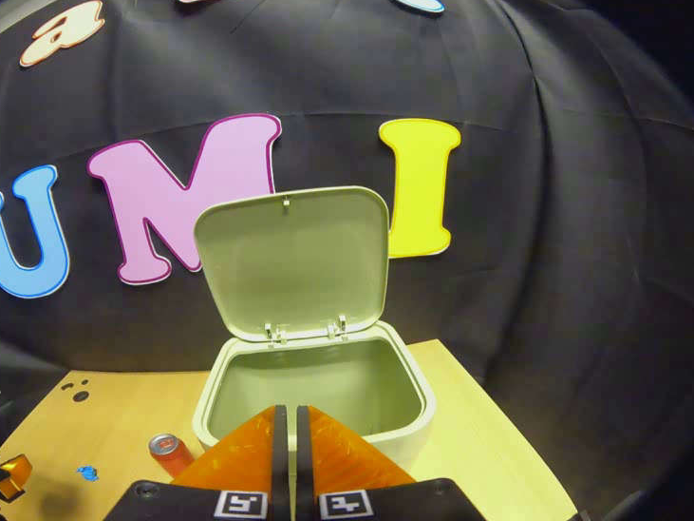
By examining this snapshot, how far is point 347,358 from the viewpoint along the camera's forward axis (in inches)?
15.41

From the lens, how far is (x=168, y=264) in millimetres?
494

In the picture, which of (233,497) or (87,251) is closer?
(233,497)

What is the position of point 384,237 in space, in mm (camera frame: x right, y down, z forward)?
(42, -29, 334)

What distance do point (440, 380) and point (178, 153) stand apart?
73.5 cm

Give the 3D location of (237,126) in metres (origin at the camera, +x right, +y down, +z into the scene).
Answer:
(-0.165, -0.249, 0.428)

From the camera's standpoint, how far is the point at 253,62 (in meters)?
0.392

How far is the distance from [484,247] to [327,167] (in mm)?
397

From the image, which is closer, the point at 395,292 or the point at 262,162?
the point at 262,162

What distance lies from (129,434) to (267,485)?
2.112 feet

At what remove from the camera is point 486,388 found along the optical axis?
2.664ft

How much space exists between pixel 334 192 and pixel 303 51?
345mm

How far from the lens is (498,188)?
0.585 meters

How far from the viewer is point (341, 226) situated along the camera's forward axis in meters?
0.319

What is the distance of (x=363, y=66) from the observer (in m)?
0.434

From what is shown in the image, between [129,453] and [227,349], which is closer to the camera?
[227,349]

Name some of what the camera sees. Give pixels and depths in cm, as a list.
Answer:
- open pale-green plastic bin [313, 384]: 39.9 cm

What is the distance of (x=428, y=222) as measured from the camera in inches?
22.88
